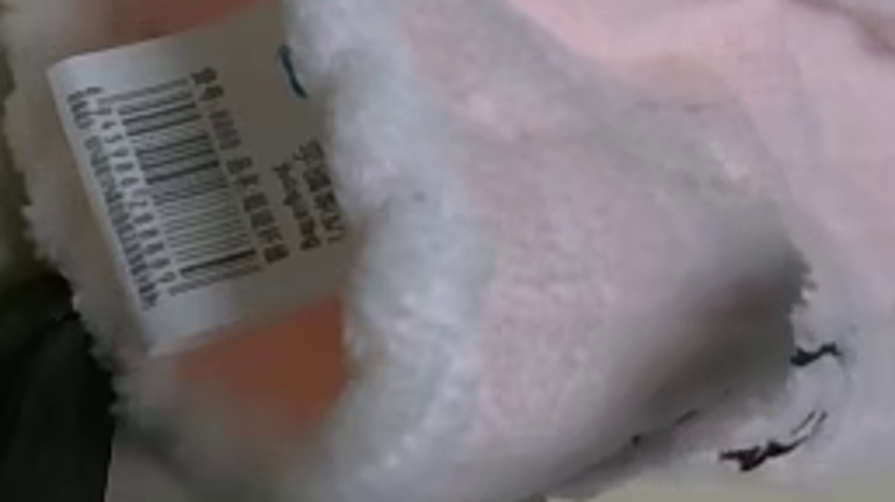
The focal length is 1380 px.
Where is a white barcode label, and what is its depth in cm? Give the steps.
Position in the image: (193, 172)
Edge pixels: (160, 41), (260, 320)
Size in the image = sqrt((260 - 160)^2 + (320 - 41)^2) = 296 px
True size ≈ 2.5 cm
Distance from the camera = focal length * true size / size in the image = 1380 * 2.5 / 296 = 11.7 cm
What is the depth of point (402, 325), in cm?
10.0
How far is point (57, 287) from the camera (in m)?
0.115
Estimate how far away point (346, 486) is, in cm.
10.2
